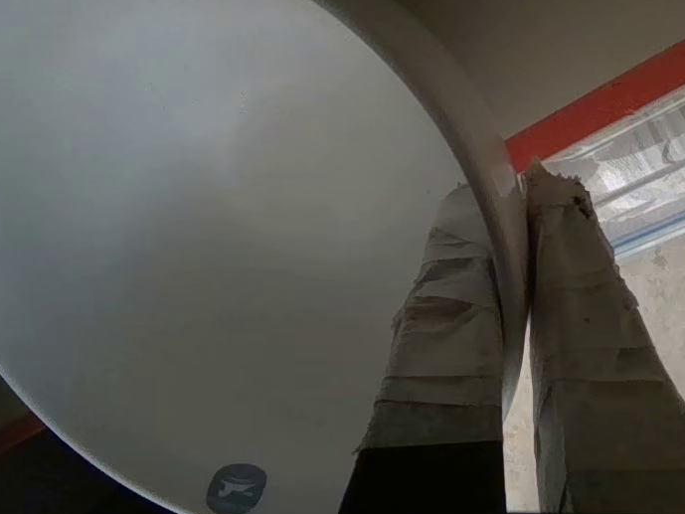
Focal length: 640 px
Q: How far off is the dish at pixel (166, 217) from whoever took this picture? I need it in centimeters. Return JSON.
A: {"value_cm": 18.5}
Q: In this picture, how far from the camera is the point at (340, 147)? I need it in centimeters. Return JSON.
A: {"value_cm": 17.1}
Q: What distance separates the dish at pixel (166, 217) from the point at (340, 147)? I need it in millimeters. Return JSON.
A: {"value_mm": 52}
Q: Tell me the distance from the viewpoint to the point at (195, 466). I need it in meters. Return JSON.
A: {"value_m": 0.178}
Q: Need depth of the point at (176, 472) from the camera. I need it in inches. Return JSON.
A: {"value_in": 7.0}
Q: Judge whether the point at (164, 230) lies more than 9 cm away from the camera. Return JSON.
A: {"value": true}
